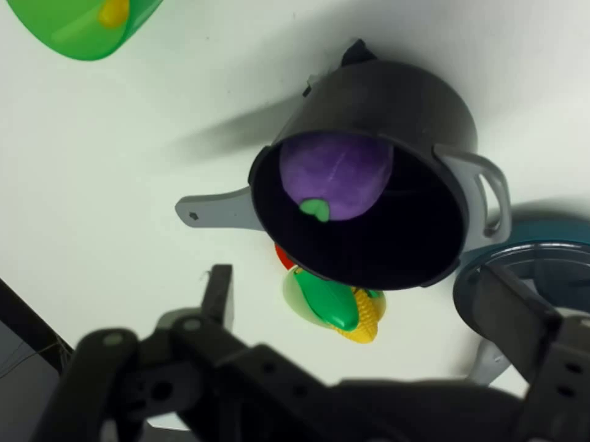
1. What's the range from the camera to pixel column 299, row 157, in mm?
Depth: 233mm.
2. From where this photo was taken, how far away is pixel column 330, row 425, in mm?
It's 75mm away.
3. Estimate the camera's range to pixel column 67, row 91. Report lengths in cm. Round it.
Approximately 35cm.
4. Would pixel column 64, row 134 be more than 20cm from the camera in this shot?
yes
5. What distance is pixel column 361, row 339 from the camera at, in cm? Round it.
Estimated at 34cm.
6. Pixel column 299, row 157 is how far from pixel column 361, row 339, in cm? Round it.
I'd say 17cm.
